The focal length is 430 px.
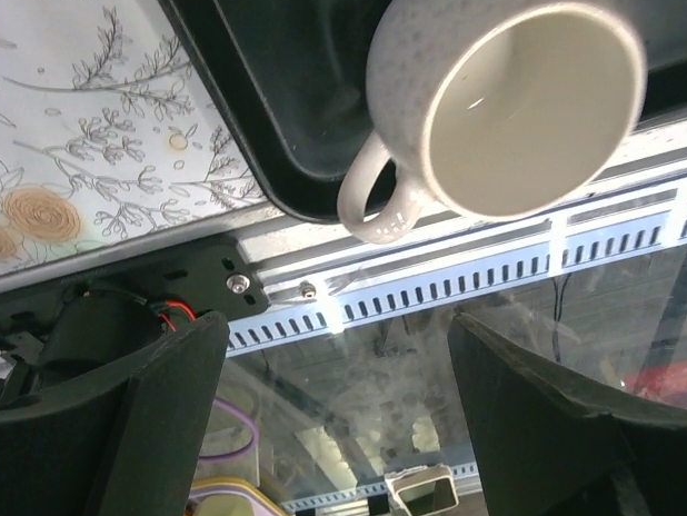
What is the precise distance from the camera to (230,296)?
304 millimetres

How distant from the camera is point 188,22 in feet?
0.56

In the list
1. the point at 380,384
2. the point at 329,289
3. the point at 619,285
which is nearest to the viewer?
the point at 329,289

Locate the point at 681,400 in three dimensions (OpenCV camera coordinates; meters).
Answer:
(0.404, 0.170, 0.503)

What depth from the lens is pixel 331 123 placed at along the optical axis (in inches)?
9.09

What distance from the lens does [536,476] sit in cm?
8.2

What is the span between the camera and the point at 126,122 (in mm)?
219

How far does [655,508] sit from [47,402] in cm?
9.2

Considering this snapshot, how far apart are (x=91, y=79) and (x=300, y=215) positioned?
0.12 metres

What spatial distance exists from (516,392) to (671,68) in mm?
230

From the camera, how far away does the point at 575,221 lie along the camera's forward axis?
0.962 ft

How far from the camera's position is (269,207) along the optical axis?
0.26 metres

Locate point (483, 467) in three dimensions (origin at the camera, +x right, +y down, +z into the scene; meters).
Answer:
(0.037, 0.055, 0.112)

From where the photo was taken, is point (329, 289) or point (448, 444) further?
point (448, 444)

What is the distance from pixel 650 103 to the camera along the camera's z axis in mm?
224

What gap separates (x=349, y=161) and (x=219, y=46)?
3.52 inches

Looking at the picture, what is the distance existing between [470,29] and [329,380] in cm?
33.0

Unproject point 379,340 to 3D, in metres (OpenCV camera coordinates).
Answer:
(0.030, 0.070, 0.362)

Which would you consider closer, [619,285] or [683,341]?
[619,285]

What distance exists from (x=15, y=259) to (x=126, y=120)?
5.04 inches

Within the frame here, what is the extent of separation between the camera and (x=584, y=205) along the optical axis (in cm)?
28.4

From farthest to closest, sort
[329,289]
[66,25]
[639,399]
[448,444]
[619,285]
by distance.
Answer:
[448,444]
[619,285]
[329,289]
[66,25]
[639,399]
